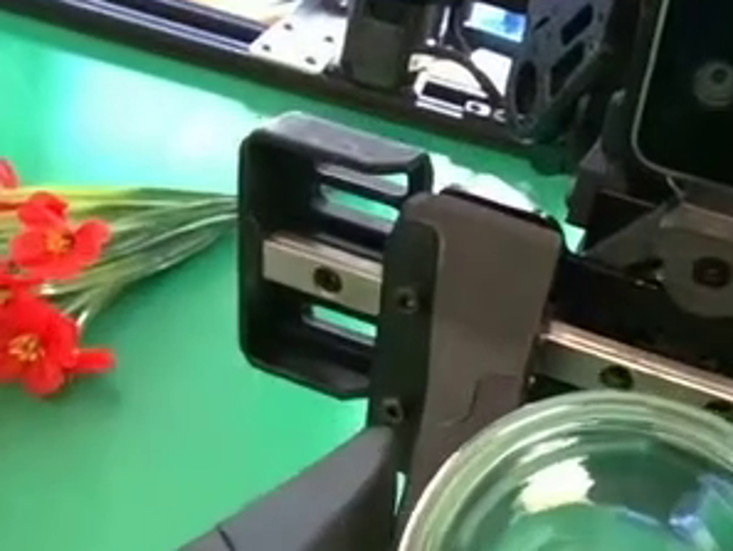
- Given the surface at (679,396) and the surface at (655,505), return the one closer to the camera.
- the surface at (655,505)
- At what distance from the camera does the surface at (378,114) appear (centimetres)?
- 58.4 cm
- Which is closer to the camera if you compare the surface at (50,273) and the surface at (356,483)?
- the surface at (356,483)
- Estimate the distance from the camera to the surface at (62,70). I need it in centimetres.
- 55.0 cm
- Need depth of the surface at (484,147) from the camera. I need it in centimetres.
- 59.2 cm
